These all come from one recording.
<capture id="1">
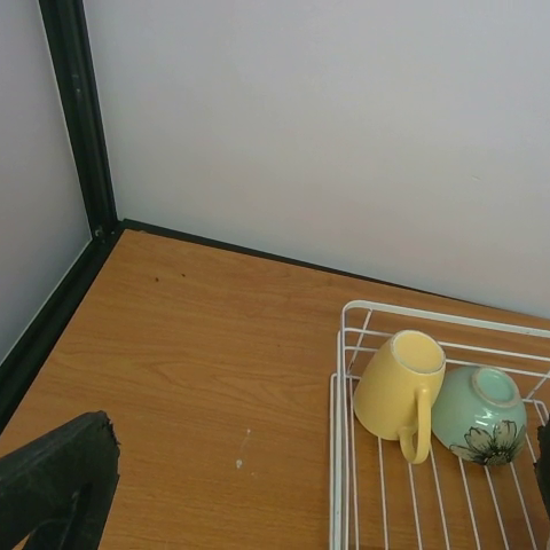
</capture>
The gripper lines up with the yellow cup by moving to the right.
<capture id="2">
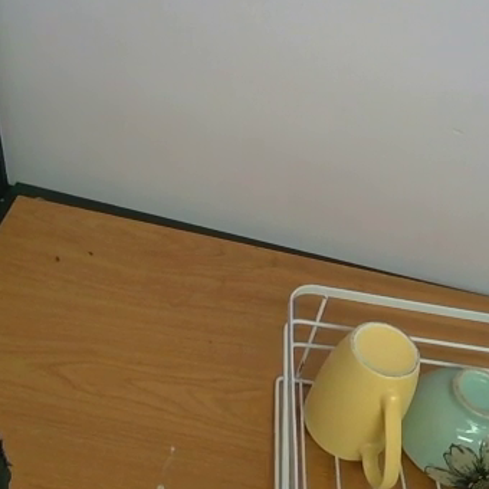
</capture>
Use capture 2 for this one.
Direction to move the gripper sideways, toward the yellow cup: right.
